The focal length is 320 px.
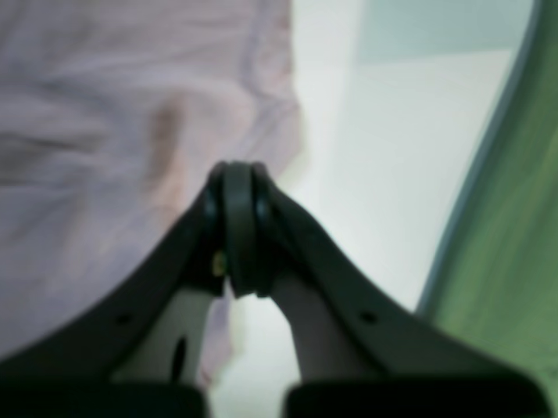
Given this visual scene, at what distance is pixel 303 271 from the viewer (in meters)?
0.076

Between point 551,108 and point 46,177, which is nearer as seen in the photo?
point 46,177

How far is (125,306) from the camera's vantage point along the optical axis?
0.192 ft

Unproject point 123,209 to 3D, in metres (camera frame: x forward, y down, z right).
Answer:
(0.157, 0.000, -0.080)

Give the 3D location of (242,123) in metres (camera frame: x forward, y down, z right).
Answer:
(0.168, -0.045, -0.020)

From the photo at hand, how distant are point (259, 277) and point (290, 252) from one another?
1.9cm

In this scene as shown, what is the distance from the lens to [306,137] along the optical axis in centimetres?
17.9

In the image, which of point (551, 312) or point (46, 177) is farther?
point (551, 312)

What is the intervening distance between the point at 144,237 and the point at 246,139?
0.075 meters

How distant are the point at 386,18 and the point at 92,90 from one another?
16.1 centimetres

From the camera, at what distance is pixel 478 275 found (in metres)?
0.223

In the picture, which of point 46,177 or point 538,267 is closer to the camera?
point 46,177

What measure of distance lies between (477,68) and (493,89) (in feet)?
0.054

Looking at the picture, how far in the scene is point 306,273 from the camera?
75mm

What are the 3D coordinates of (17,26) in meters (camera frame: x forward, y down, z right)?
(0.136, -0.085, -0.122)

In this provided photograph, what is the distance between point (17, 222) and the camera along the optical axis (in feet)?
0.472

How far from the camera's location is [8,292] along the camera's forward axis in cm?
14.7

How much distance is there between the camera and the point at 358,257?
19.8cm

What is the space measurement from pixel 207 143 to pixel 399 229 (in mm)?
127

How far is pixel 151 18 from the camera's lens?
0.494ft

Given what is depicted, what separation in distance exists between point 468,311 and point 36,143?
0.903 ft
